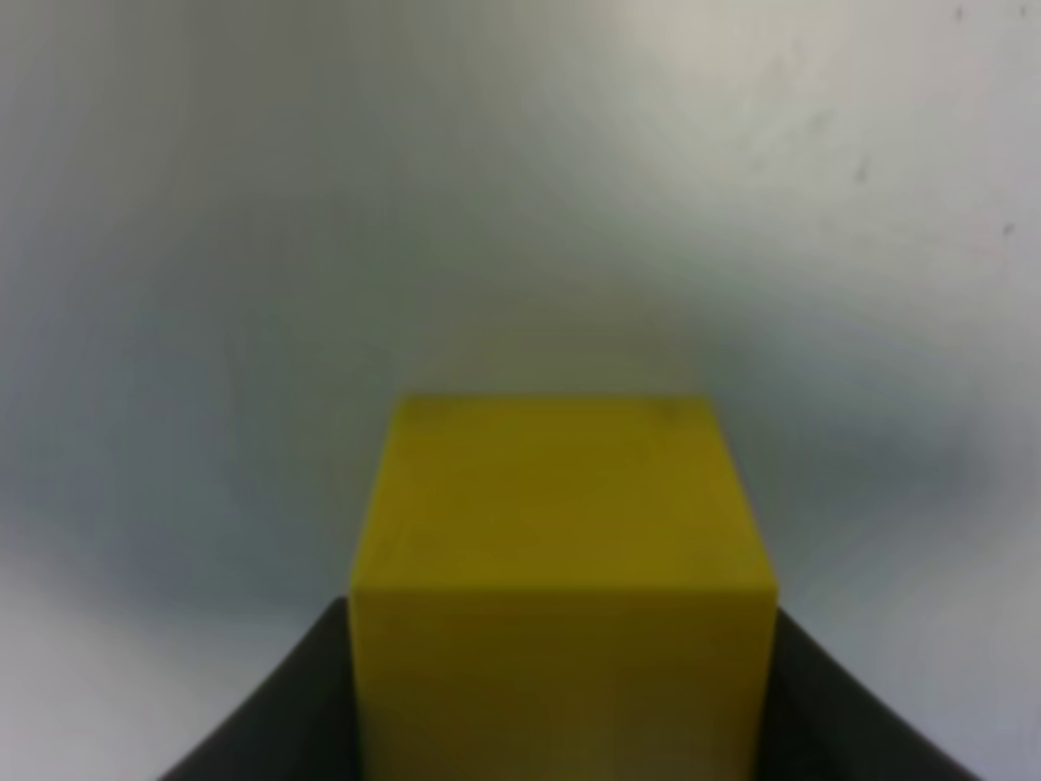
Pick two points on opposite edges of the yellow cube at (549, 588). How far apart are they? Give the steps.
True size: about 4.1 cm
Opposite edges: (352, 588), (775, 588)
Size in pixels = 775 - 352 = 423 px
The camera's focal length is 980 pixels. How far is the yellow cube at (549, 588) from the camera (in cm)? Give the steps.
Distance from the camera = focal length * true size / size in pixels = 980 * 4.1 / 423 = 9.5 cm
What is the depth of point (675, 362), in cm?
12.4
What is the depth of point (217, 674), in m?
0.146
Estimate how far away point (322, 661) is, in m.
0.102
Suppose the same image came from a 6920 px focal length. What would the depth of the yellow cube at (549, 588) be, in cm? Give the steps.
Distance from the camera = focal length * true size / size in pixels = 6920 * 4.1 / 423 = 67.1 cm
